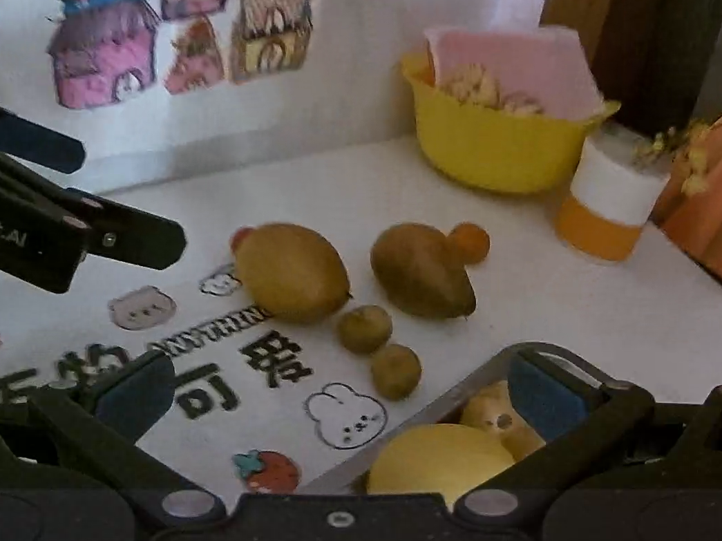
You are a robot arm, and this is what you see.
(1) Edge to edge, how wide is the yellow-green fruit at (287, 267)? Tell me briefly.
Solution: Probably around 5.4 cm.
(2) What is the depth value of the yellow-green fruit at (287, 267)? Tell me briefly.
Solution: 28.1 cm or so.
